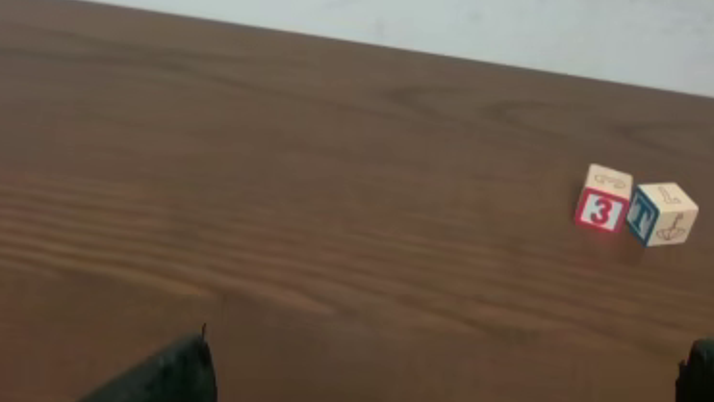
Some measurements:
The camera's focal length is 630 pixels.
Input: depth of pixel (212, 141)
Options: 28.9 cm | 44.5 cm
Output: 44.5 cm
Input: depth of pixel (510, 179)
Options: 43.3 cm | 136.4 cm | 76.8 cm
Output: 43.3 cm
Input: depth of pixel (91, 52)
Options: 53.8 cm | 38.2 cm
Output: 53.8 cm
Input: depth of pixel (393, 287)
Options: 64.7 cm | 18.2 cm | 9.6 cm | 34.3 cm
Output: 34.3 cm
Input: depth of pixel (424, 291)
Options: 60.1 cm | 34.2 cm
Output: 34.2 cm
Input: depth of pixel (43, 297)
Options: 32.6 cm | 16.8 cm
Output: 32.6 cm
